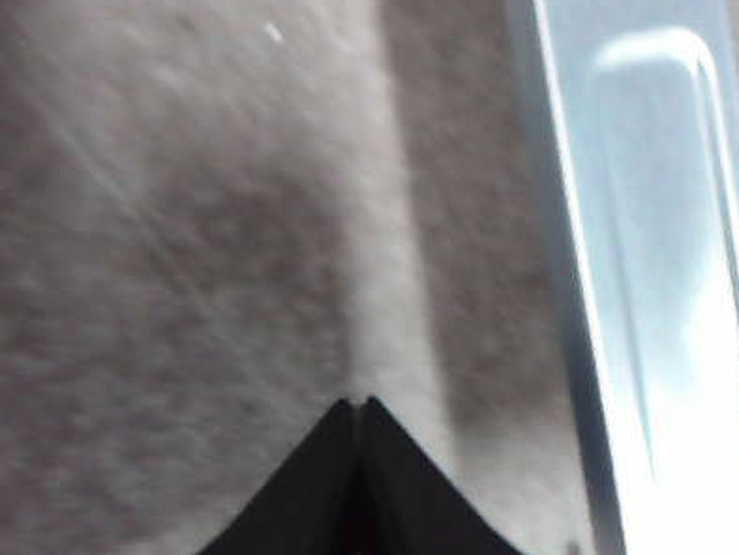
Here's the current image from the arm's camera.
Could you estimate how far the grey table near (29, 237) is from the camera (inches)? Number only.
4.5
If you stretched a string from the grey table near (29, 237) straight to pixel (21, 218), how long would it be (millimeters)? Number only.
3
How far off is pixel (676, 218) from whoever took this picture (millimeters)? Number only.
106
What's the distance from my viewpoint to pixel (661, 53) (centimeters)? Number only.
10.3
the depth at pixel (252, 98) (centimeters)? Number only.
12.7
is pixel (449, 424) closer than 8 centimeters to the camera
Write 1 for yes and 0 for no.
0
